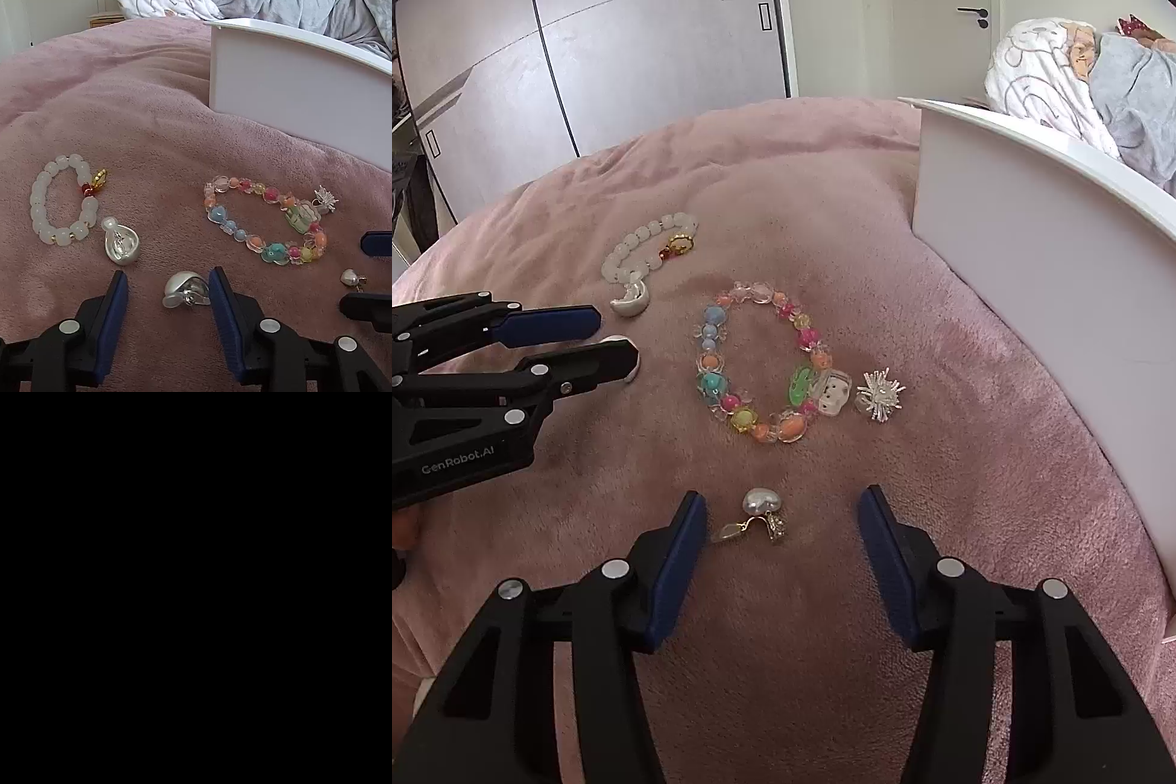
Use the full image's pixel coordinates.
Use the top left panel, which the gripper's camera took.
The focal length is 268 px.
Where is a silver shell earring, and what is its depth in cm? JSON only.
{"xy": [183, 288], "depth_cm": 12.3}
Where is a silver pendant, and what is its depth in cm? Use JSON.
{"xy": [121, 243], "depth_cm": 14.0}
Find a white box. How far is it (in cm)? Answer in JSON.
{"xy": [328, 100], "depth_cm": 19.2}
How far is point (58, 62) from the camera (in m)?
0.312
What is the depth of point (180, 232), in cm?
15.0
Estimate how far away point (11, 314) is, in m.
0.112
